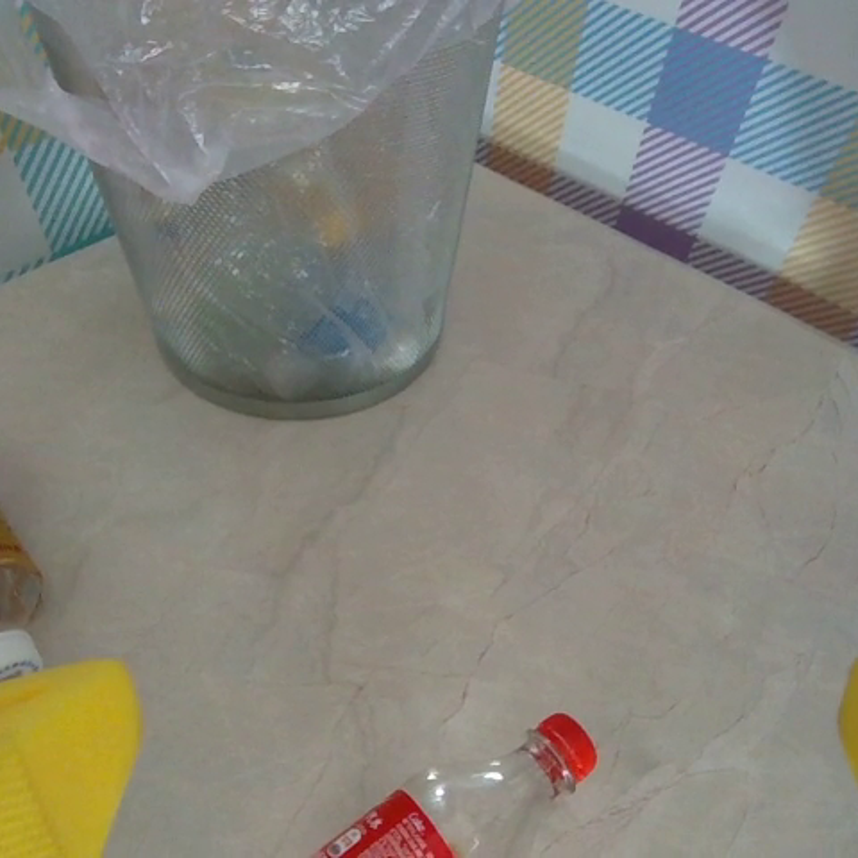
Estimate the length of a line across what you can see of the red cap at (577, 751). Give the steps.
True size ≈ 2.9 cm
Opposite edges: (551, 717), (592, 771)
Size in pixels = √((592 − 551)² + (771 − 717)²) = 68 px
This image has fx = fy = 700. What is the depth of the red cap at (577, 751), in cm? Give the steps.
Distance = focal length × true size ÷ size in pixels = 700 × 2.9 ÷ 68 = 29.9 cm
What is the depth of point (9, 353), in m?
0.48
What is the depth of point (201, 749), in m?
0.33
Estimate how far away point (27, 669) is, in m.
0.31
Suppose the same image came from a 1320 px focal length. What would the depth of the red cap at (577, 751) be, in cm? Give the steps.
Distance = focal length × true size ÷ size in pixels = 1320 × 2.9 ÷ 68 = 56.3 cm
